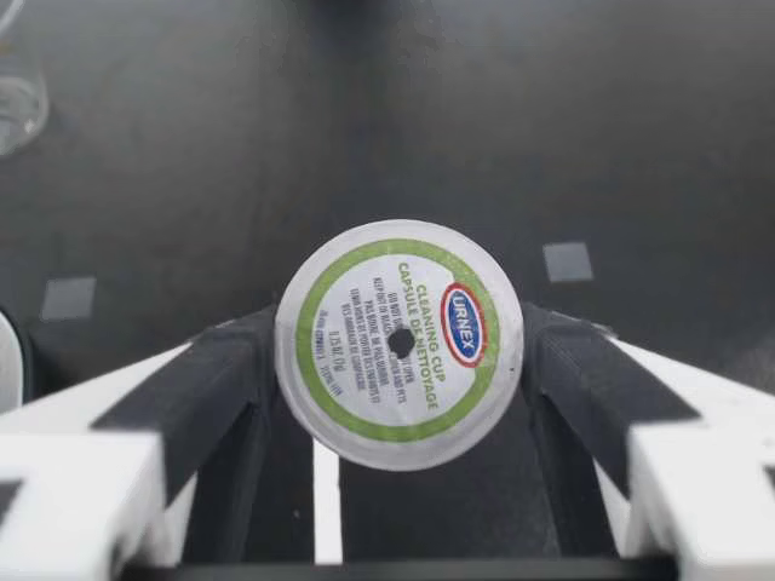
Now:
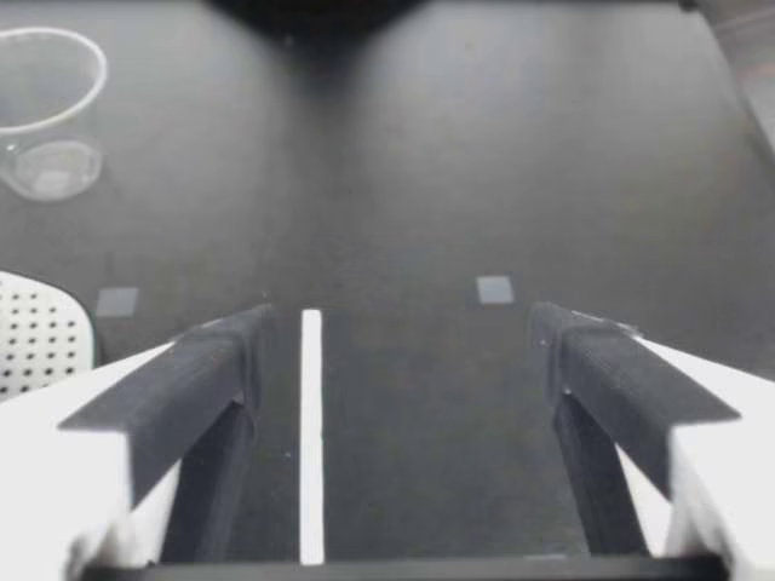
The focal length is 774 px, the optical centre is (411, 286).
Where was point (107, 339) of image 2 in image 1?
[59, 351]
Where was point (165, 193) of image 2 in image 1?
[131, 144]
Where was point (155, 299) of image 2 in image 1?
[118, 293]
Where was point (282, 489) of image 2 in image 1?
[288, 565]
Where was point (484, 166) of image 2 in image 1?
[550, 90]
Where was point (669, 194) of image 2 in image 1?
out of view
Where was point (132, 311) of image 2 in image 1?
[89, 311]
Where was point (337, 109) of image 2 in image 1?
[353, 20]
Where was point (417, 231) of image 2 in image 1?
[462, 186]
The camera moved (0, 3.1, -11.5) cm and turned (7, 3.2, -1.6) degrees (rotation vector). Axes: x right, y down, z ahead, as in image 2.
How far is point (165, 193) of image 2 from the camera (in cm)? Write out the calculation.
Match in image 1: (131, 144)
Lens distortion: small
Without the rotation = (131, 144) rotated by (-7, -3.2, 1.6) degrees = (89, 230)
Disparity in x = 89 - 165 = -76 px
Pixels from centre = 89 - 411 = -322 px
Depth = (focal length · move right - pixels from centre · move ahead) / disparity = (774 · 0 - (-322) · (-11.5)) / (-76) = (0 - 3703) / (-76) = -3703 / (-76) = 48.7 cm
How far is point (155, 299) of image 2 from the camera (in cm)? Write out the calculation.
Match in image 1: (118, 293)
Lens distortion: small
Without the rotation = (118, 293) rotated by (-7, -3.2, 1.6) degrees = (63, 380)
Disparity in x = 63 - 155 = -92 px
Pixels from centre = 63 - 411 = -348 px
Depth = (focal length · move right - pixels from centre · move ahead) / disparity = (774 · 0 - (-348) · (-11.5)) / (-92) = (0 - 4002) / (-92) = -4002 / (-92) = 43.5 cm
